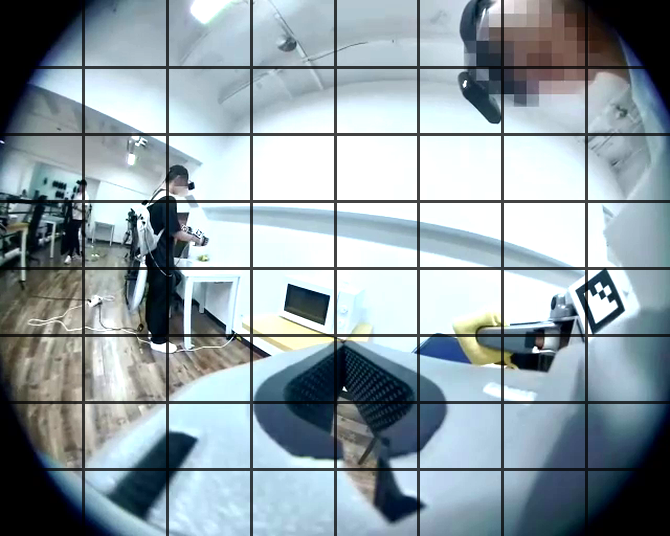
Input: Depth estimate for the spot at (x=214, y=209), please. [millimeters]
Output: 1858
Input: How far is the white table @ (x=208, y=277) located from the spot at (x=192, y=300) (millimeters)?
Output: 1316
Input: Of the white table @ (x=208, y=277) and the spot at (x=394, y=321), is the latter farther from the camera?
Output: no
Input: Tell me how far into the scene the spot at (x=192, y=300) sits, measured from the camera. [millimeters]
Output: 1934
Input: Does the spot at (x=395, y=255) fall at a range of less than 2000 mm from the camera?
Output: yes
